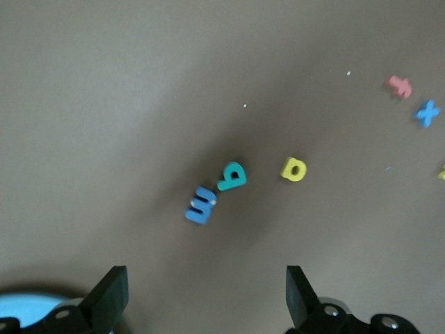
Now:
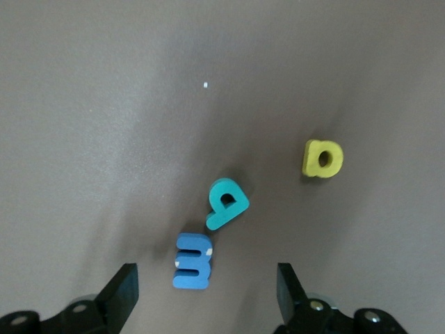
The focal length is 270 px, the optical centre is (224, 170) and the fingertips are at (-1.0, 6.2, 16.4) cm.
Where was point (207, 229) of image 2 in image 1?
[217, 188]
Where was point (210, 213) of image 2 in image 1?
[222, 180]
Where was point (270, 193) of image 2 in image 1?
[259, 180]
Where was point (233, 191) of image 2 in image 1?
[239, 171]
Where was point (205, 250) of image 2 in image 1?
[210, 200]
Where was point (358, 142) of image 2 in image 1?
[316, 166]
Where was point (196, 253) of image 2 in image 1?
[205, 200]
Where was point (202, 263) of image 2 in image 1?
[206, 208]
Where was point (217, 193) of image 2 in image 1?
[229, 169]
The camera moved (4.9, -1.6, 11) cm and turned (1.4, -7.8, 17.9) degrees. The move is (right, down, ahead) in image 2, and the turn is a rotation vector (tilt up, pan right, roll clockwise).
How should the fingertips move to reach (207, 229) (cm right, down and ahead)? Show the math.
Match in image 1: (217, 188)
Lens distortion: small
With the camera's turn undone = (217, 188) rotated by (-1.4, 7.8, -17.9) degrees = (260, 190)
Parallax in x = 260 - 207 = 53 px
Pixels from centre = 260 - 224 = 36 px
Depth = (focal length * move right - pixels from centre * move ahead) / parallax = (270 * 4.9 - 36 * 11) / 53 = (1323 - 396) / 53 = 927 / 53 = 17.5 cm
Right of the camera = (x - centre x) * depth / focal length = (207 - 224) * 17.5 / 270 = -1.1 cm
Down from the camera = (y - centre y) * depth / focal length = (229 - 170) * 17.5 / 270 = 3.8 cm
Offset = (right, down, depth) - fingertips = (-1.1, 3.8, 17.5) - (-1.0, 6.2, 16.4) = (-0.1, -2.4, 1.1) cm
Between the fingers? no
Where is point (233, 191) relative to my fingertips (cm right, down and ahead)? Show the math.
Match in image 1: (239, 171)
Lens distortion: small
With the camera's turn undone = (239, 171) rotated by (-1.4, 7.8, -17.9) degrees = (276, 167)
Parallax in x = 276 - 233 = 43 px
Pixels from centre = 276 - 224 = 52 px
Depth = (focal length * move right - pixels from centre * move ahead) / parallax = (270 * 4.9 - 52 * 11) / 43 = (1323 - 572) / 43 = 751 / 43 = 17.5 cm
Right of the camera = (x - centre x) * depth / focal length = (233 - 224) * 17.5 / 270 = 0.6 cm
Down from the camera = (y - centre y) * depth / focal length = (191 - 170) * 17.5 / 270 = 1.4 cm
Offset = (right, down, depth) - fingertips = (0.6, 1.4, 17.5) - (-1.0, 6.2, 16.4) = (1.6, -4.8, 1.1) cm
Between the fingers? no
